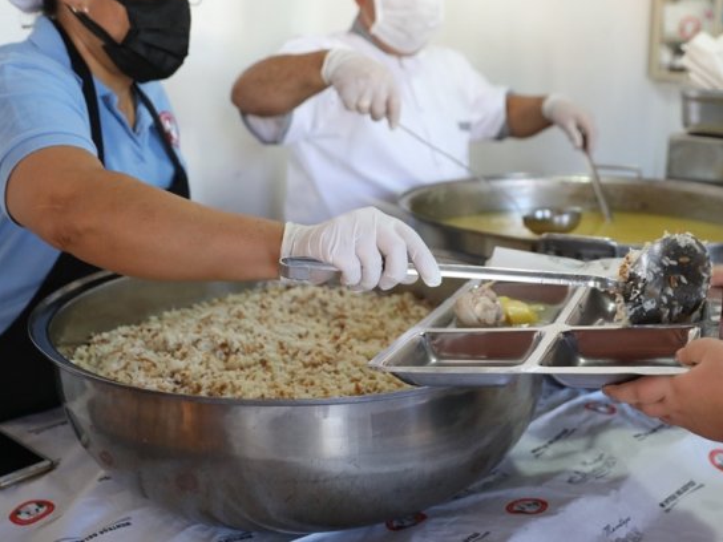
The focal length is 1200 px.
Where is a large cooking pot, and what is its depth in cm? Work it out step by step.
Position in the image: (273, 436)
Edge pixels: (61, 384), (484, 472)
Size in the image = √((484 - 61)² + (472 - 384)²) = 432 px
Physical size ≈ 45.6 cm
Distance from the camera = focal length × physical size / size in the image = 1200 × 45.6 / 432 = 126.7 cm
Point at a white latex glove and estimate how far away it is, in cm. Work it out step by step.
Position in the image: (363, 249)
Edge pixels: (283, 234), (436, 262)
Size in the image = √((436 - 283)² + (262 - 234)²) = 156 px
Physical size ≈ 17.4 cm
Distance from the camera = focal length × physical size / size in the image = 1200 × 17.4 / 156 = 133.8 cm
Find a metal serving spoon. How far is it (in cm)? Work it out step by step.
Position in the image: (638, 278)
Edge pixels: (279, 270), (706, 282)
Size in the image = √((706 - 279)² + (282 - 270)²) = 427 px
Physical size ≈ 48.8 cm
Distance from the camera = focal length × physical size / size in the image = 1200 × 48.8 / 427 = 137.1 cm
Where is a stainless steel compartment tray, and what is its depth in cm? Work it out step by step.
Position in the image: (542, 344)
Edge pixels: (370, 363), (715, 331)
Size in the image = √((715 - 370)² + (363 - 331)²) = 346 px
Physical size ≈ 39.1 cm
Distance from the camera = focal length × physical size / size in the image = 1200 × 39.1 / 346 = 135.6 cm
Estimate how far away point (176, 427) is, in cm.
124.3
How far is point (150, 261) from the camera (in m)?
1.36
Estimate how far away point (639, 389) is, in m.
1.23
